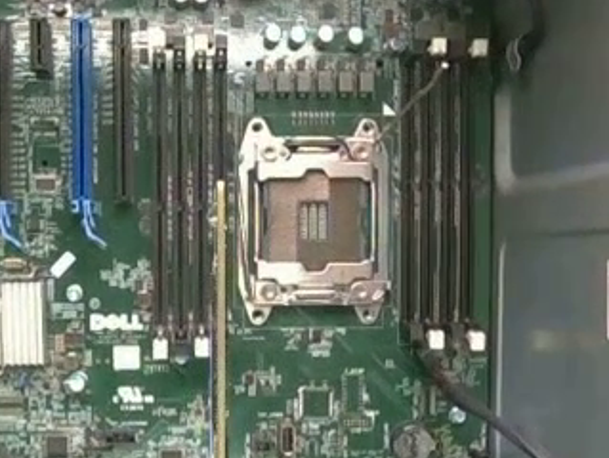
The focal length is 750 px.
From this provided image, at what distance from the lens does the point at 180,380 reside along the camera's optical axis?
1.237ft

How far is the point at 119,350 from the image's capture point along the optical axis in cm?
37.1

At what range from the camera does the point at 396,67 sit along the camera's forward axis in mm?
400

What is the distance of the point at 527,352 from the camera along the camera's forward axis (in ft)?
1.220

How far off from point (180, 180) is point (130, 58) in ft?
0.217

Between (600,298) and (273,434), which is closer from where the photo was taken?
(600,298)

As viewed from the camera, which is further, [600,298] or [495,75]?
[495,75]

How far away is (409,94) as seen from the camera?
399 mm

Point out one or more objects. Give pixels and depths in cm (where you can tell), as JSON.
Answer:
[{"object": "silver CPU socket", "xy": [319, 222], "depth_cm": 38.8}, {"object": "ram", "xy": [222, 344]}, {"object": "green motherboard", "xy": [107, 308], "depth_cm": 37.2}]

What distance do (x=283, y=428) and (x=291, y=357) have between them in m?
0.036

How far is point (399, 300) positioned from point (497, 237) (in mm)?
59

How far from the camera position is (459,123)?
40.3 centimetres

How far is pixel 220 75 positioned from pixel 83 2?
7.8cm

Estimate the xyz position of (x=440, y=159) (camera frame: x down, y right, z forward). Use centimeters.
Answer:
(-3.5, 6.7, 40.1)

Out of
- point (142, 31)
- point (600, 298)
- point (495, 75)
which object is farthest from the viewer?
point (495, 75)

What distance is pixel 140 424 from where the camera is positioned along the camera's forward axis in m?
0.372

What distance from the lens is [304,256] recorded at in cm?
38.6

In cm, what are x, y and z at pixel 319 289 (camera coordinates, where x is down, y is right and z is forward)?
(3.1, 0.7, 38.6)
